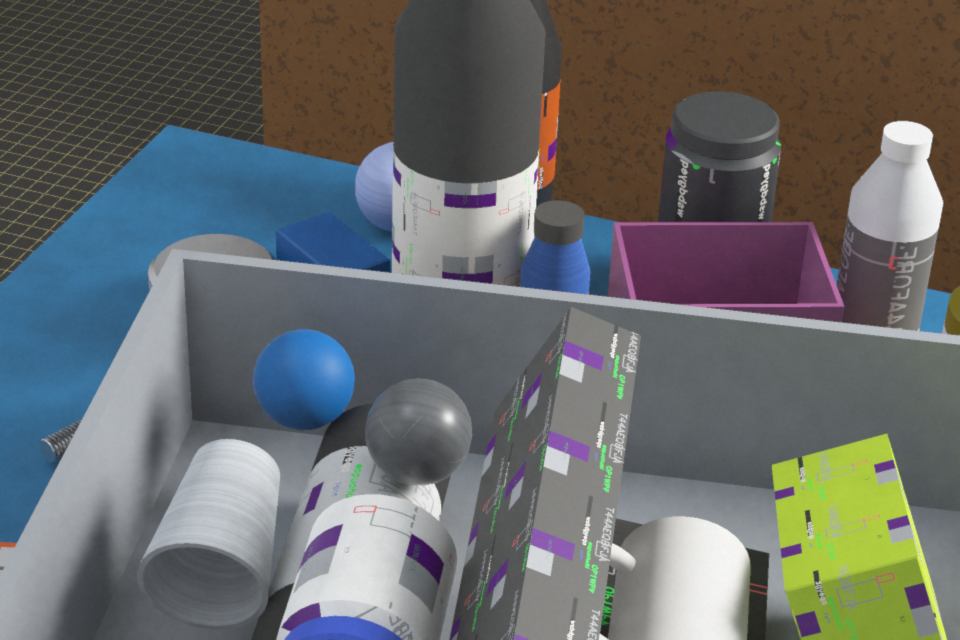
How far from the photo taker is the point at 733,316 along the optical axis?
1138 millimetres

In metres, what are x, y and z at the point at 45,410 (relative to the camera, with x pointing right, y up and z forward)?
(-0.268, -0.056, 1.245)

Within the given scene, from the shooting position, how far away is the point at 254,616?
1.014m

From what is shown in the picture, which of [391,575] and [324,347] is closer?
[391,575]

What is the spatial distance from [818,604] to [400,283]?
13.23 inches

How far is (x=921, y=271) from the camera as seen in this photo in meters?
1.284

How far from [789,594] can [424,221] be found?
37.2 centimetres

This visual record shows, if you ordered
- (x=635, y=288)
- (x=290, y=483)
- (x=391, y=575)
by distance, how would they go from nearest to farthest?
(x=391, y=575), (x=290, y=483), (x=635, y=288)

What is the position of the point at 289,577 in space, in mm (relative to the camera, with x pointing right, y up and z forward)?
(-96, -130, 1015)

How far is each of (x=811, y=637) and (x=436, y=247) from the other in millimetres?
376

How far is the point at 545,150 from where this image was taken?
1395mm

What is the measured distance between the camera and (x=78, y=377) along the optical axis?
127.4cm

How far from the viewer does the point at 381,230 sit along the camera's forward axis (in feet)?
4.702

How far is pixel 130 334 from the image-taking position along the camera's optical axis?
1103 mm

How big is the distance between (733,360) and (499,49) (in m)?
0.221

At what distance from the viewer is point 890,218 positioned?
49.50 inches

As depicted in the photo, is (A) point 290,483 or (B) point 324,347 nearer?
(B) point 324,347
